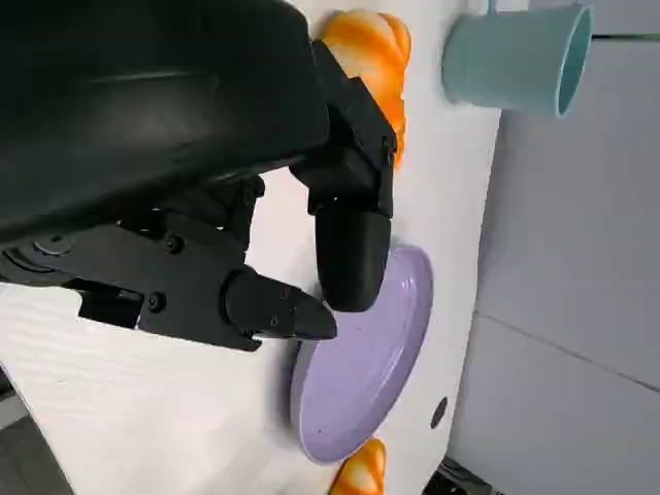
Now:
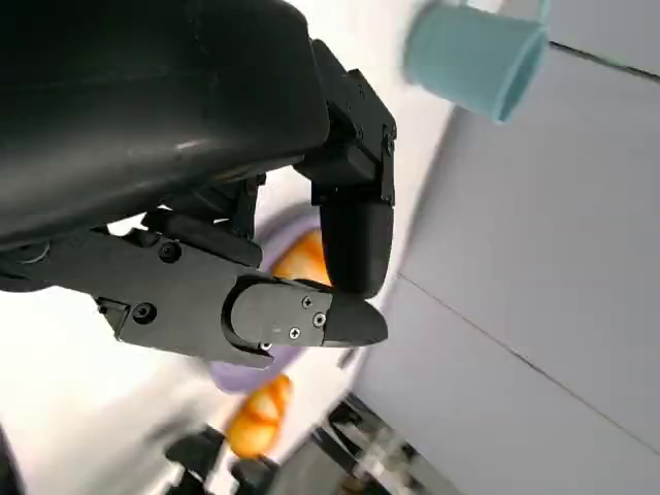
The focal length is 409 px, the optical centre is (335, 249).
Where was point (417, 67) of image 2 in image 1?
[456, 84]
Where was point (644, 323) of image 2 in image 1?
out of view
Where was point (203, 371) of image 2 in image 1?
[292, 445]
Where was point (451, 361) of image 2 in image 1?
[557, 400]
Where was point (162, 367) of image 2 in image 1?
[249, 443]
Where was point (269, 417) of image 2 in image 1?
[369, 491]
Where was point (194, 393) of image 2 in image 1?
[286, 473]
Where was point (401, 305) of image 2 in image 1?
[483, 347]
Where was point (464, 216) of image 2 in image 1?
[534, 234]
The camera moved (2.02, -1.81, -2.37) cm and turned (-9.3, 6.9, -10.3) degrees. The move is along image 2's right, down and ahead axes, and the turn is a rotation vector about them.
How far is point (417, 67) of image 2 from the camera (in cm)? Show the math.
Same point in image 1: (456, 84)
Lens distortion: small
Corrected for the turn = (456, 84) rotated by (9.3, -6.9, 10.3) degrees = (446, 30)
Disparity in y = 30 - 67 = -37 px
Pixels from centre = 30 - 249 = -219 px
Depth = (focal length × move down - pixels from centre × move ahead) / disparity = (409 × (-1.81) - (-219) × (-2.37)) / (-37) = (-740.29 - 519.03) / (-37) = -1259.32 / (-37) = 34.0 cm
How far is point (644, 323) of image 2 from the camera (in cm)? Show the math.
Same point in image 1: out of view, so can't triangulate
Depth ≈ 45.6 cm
